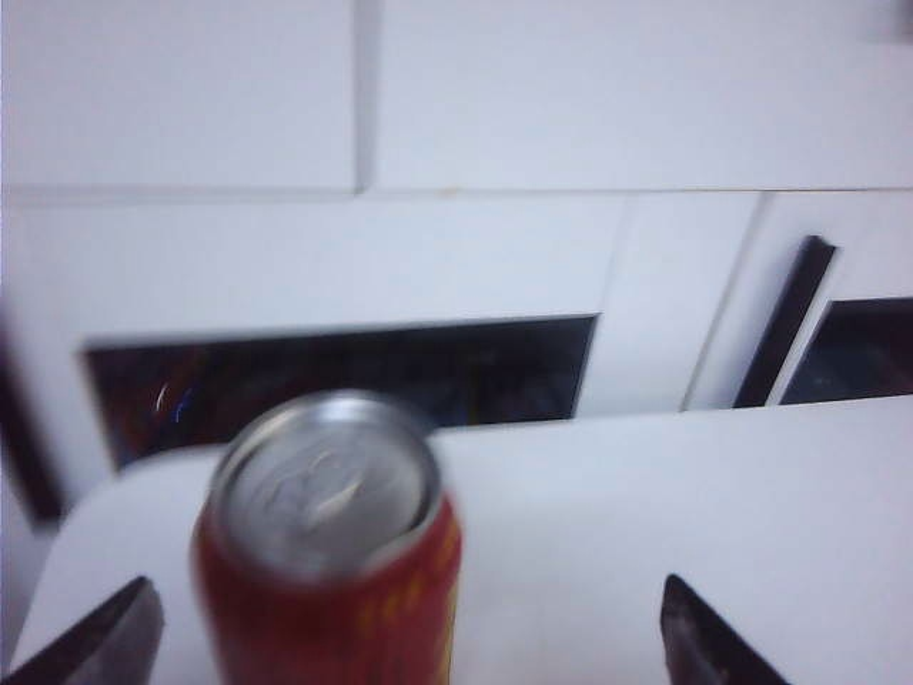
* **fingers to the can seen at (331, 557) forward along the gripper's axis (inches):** 1.2
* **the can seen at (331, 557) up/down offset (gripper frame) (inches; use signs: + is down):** 1.1
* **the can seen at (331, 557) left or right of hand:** left
